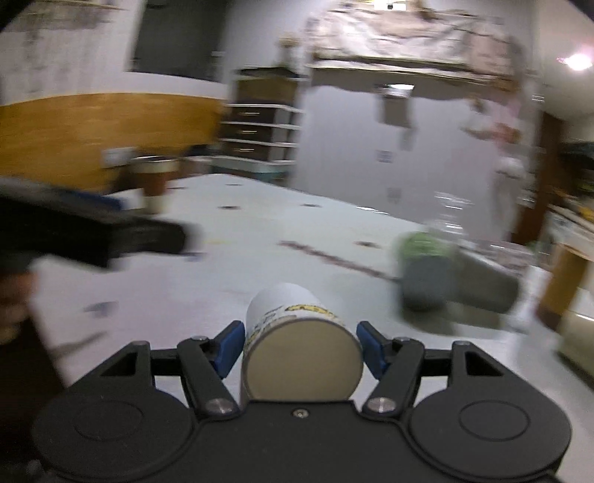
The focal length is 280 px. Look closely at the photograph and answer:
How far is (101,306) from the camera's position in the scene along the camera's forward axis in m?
0.214

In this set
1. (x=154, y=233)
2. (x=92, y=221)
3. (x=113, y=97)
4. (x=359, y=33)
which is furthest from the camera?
(x=359, y=33)

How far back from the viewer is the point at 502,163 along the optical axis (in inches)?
34.28

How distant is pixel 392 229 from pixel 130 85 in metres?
1.246

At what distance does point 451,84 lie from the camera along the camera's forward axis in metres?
0.872

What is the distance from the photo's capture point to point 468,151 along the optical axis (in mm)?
949

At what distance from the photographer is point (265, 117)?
110.9 cm

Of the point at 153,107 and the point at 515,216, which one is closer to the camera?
the point at 515,216

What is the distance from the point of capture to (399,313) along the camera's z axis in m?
0.286

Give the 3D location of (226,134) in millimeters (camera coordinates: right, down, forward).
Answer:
(-378, -603, 1220)

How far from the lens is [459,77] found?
819mm

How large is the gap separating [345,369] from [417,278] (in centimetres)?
20.7

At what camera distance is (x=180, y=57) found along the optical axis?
1.082 metres

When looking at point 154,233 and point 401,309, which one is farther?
point 401,309

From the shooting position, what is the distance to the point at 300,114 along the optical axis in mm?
1237

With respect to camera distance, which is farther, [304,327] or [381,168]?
[381,168]

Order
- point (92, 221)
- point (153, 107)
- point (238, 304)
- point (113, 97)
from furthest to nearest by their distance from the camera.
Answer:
point (153, 107), point (113, 97), point (238, 304), point (92, 221)

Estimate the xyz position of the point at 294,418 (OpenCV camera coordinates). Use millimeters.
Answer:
(-2, 35, 53)

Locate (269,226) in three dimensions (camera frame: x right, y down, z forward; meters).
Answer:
(-0.059, -0.054, 0.471)

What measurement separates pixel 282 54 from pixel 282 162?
0.565 m

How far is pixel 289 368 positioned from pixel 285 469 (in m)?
0.057

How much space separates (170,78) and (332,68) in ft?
2.614

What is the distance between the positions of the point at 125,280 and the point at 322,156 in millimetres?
1177
